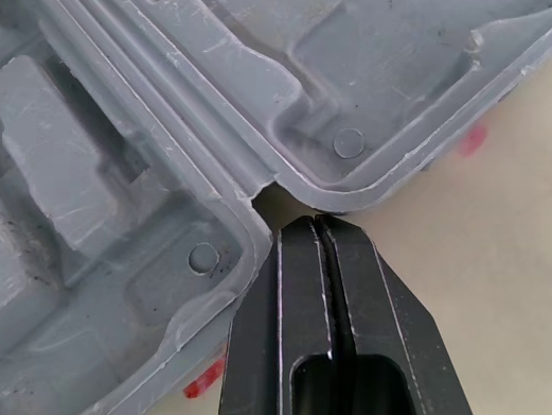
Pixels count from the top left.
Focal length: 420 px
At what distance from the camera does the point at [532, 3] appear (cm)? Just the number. 9.7
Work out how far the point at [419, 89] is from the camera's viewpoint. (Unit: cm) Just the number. 10.4
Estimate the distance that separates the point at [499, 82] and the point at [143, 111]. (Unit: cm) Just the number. 7.9
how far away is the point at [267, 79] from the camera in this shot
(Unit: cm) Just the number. 10.0
